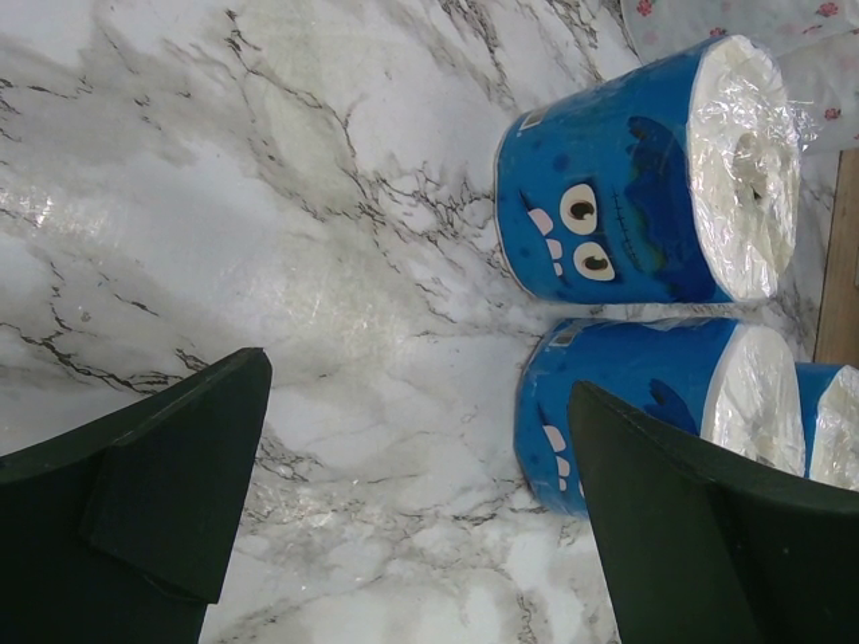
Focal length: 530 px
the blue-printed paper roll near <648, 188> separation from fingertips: 0.126 metres
